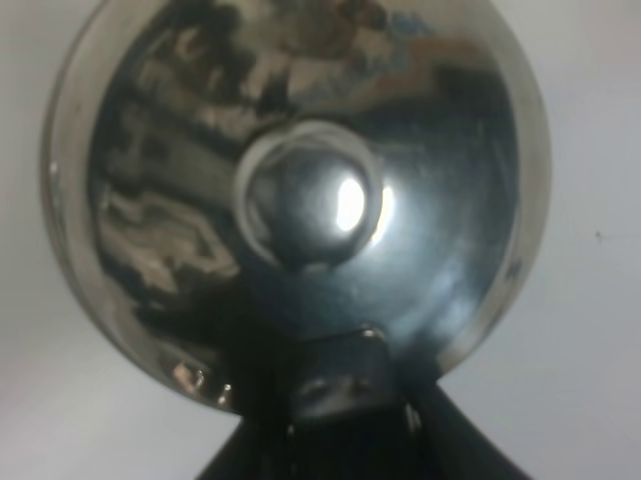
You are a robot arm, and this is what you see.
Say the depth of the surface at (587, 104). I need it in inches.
10.8

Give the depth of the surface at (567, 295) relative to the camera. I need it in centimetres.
28.6

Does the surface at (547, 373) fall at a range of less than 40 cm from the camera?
Yep

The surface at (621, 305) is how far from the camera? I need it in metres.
0.275

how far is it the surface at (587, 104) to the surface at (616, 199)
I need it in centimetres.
4.4

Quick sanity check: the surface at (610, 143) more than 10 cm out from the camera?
Yep

